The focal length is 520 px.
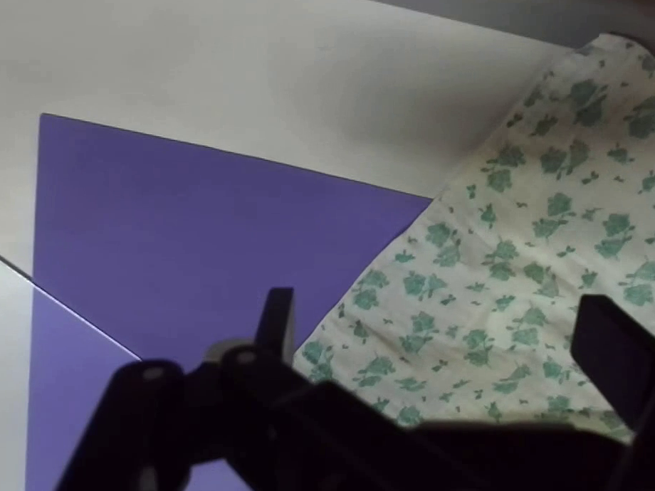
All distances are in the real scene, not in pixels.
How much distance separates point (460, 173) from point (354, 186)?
0.060 meters

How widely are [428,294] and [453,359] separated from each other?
45 mm

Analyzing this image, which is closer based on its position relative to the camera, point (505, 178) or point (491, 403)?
point (505, 178)

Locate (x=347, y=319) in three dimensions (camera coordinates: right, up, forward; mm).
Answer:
(12, -45, 314)

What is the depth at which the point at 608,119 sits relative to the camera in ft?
0.910

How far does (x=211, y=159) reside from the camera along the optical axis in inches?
11.62

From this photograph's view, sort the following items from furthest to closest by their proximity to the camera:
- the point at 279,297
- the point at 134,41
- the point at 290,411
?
1. the point at 134,41
2. the point at 279,297
3. the point at 290,411

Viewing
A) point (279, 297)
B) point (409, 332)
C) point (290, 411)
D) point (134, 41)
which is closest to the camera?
point (290, 411)

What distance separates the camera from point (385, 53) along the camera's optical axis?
0.907 ft

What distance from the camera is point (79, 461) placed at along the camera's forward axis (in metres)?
0.085

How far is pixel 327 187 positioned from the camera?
0.974 ft

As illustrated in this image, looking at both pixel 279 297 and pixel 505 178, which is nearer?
pixel 279 297

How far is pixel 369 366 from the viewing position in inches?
12.46

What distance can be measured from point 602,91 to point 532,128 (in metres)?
0.038

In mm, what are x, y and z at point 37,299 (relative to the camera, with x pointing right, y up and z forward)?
(-177, -33, 323)

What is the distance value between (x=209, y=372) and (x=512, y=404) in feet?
0.862

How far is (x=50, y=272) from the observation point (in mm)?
318

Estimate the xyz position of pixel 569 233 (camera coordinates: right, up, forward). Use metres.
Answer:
(0.138, 0.007, 0.295)

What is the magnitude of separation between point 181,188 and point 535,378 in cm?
24.1

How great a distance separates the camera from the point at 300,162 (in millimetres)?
294

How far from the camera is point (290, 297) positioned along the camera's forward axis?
0.480 feet

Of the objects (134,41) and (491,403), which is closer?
(134,41)

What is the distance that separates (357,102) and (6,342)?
10.33 inches
